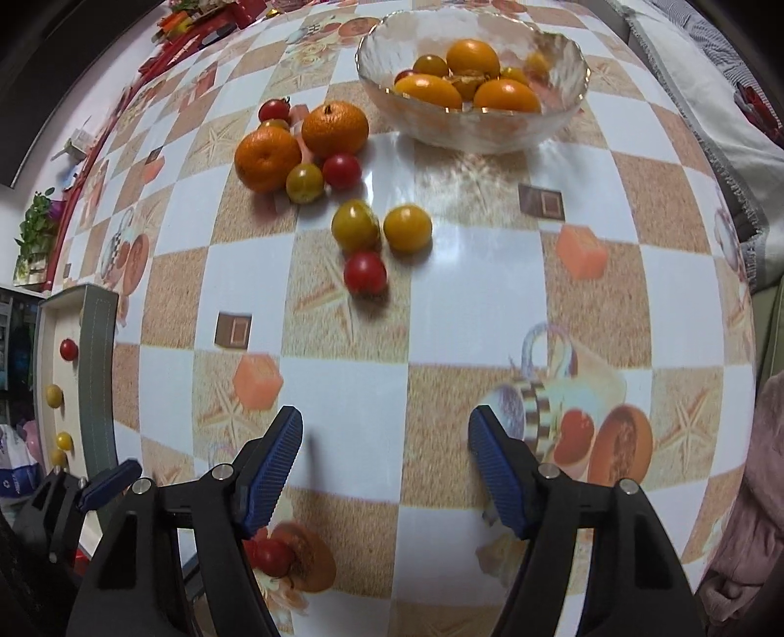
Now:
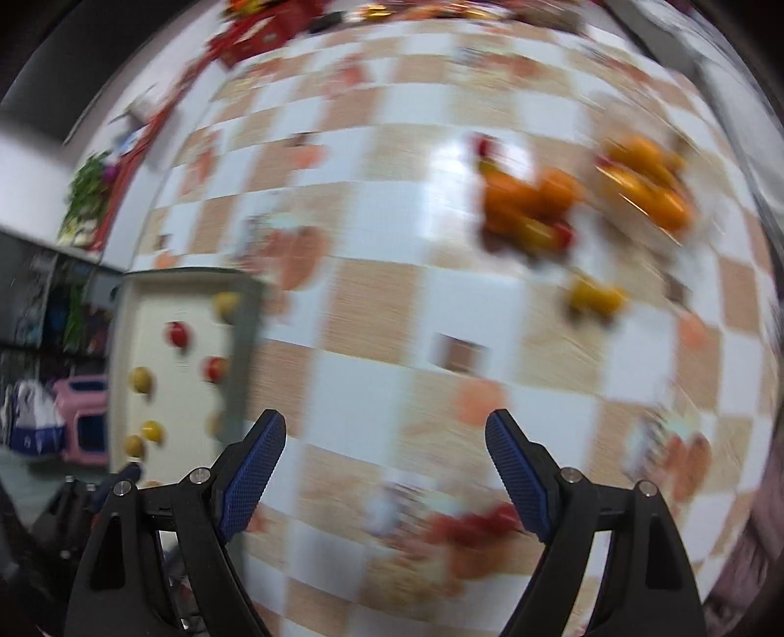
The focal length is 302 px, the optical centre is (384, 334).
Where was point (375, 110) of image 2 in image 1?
[206, 111]
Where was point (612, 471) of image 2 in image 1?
[458, 469]
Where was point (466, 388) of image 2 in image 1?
[242, 366]
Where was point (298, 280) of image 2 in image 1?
[131, 284]
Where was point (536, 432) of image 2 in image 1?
[323, 416]
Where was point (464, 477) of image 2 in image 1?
hidden
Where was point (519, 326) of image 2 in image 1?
[290, 287]
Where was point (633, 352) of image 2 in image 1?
[464, 293]
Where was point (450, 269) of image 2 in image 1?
[229, 243]
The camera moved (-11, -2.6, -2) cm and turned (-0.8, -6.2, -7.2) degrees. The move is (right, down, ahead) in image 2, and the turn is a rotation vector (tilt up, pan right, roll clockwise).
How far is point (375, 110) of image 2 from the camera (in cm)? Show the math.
Same point in image 1: (206, 111)
Lens distortion: too large to triangulate
Depth by eye ≈ 22.3 cm
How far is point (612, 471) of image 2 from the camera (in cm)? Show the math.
Same point in image 1: (458, 469)
Lens distortion: too large to triangulate
Depth by eye ≈ 13.9 cm
